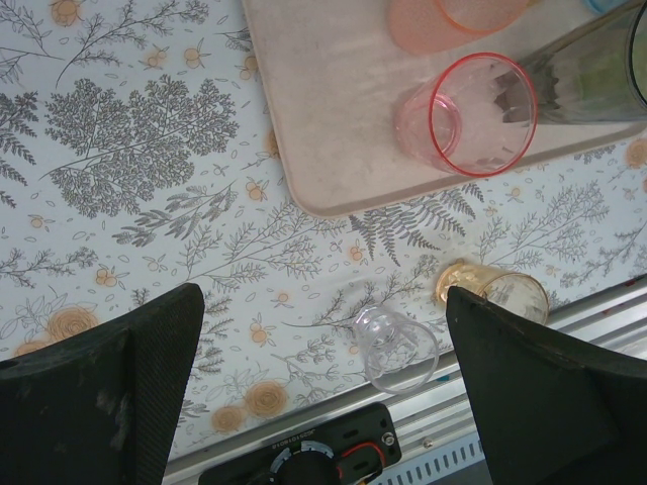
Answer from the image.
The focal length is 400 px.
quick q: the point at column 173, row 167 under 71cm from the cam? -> yes
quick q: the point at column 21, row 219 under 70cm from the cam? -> yes
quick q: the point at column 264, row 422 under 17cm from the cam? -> no
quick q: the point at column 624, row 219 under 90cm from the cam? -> yes
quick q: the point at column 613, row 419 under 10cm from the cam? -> yes
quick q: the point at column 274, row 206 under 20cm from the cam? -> no
